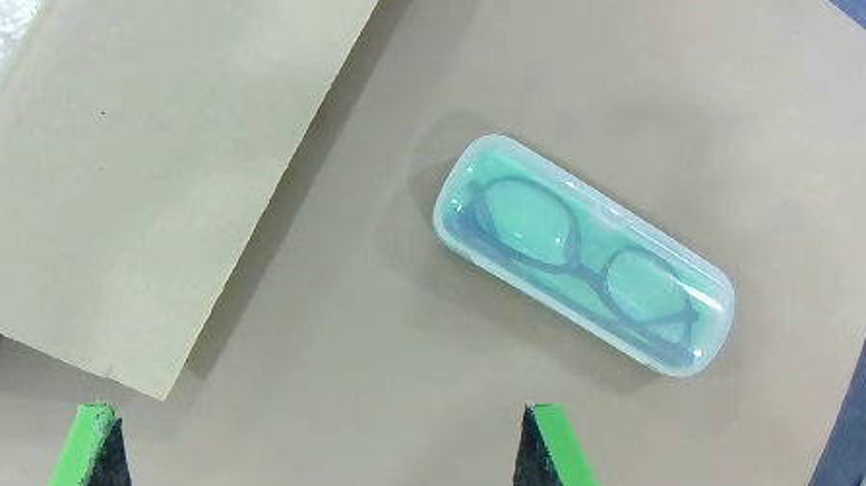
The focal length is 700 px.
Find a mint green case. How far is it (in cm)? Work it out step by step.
Position in the image: (531, 223)
Edge pixels: (556, 308), (619, 203)
Size in the image = √((619 − 556)² + (308 − 203)²) = 122 px
Physical size ≈ 6.0 cm
Distance = focal length × physical size / size in the image = 700 × 6.0 / 122 = 34.4 cm
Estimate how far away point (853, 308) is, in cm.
35.6
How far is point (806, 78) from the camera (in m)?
0.370
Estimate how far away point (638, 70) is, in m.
0.364
